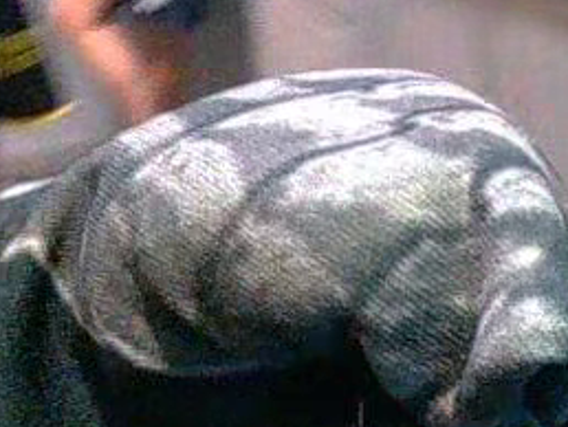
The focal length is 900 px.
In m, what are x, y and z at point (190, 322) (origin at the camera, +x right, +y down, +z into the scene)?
(-0.008, 0.010, 0.082)

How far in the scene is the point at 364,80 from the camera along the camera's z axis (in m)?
0.10

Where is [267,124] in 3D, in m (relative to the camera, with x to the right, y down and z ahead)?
(-0.001, -0.009, 0.087)

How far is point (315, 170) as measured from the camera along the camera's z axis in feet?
0.26

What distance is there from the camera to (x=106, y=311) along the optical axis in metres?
0.09

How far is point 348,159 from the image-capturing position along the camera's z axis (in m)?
0.08

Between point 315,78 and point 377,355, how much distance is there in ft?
0.13

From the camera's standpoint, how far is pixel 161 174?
3.35 inches

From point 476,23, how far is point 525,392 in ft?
2.70

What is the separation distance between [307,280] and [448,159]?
17mm

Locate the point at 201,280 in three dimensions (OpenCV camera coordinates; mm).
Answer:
(-7, 6, 78)

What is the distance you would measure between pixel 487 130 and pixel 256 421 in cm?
3.5

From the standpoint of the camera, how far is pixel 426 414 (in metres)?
0.07

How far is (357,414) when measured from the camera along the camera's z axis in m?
0.08

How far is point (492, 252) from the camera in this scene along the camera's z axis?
7.3cm

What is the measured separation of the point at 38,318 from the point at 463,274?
0.05 metres

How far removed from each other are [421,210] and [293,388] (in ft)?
0.07

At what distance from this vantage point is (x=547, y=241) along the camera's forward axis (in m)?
0.07
